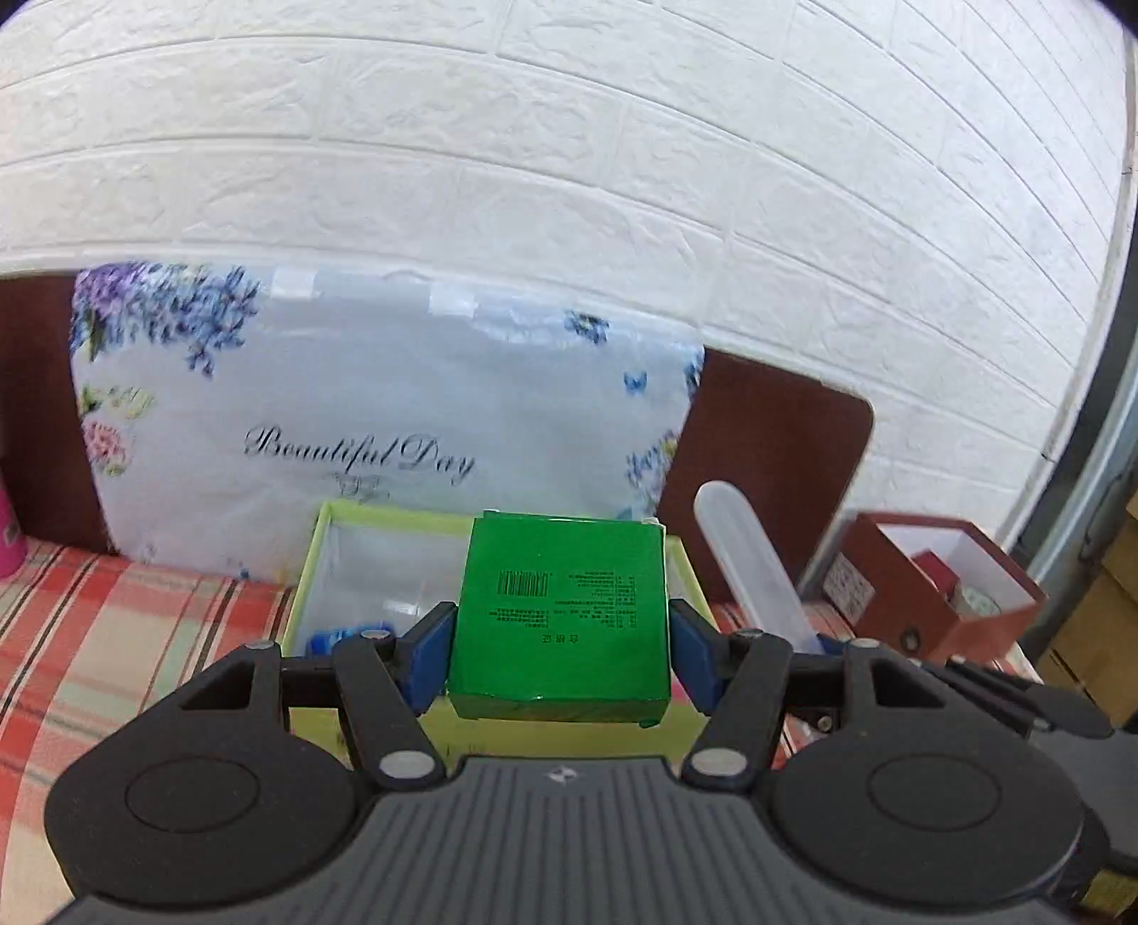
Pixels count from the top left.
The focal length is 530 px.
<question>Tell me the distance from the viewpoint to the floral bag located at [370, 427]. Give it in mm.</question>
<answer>Roughly 348 millimeters from the viewpoint.</answer>
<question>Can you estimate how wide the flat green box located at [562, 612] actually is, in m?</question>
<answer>I'd put it at 0.056 meters.</answer>
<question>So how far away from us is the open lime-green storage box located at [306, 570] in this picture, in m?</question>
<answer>The depth is 0.298 meters.</answer>
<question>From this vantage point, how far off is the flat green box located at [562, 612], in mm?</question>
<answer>Its depth is about 136 millimeters.</answer>
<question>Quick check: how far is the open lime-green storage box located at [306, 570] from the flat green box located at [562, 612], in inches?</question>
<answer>approx 9.0 inches</answer>
